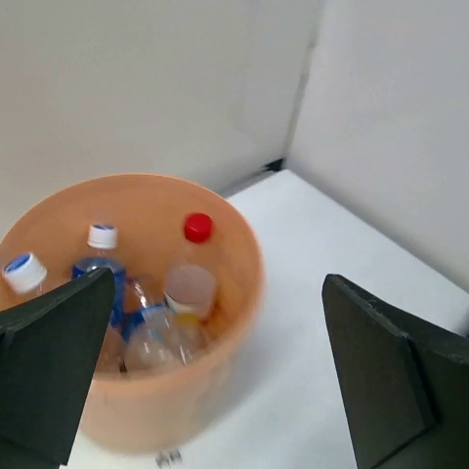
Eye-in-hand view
the blue-labelled bottle @ (102, 234) from gripper fingertips = 31 centimeters
the white cap @ (23, 273) distance along gripper axis = 9 centimeters
the white cap @ (23, 273) L-R distance from jaws = Left: 16 centimeters
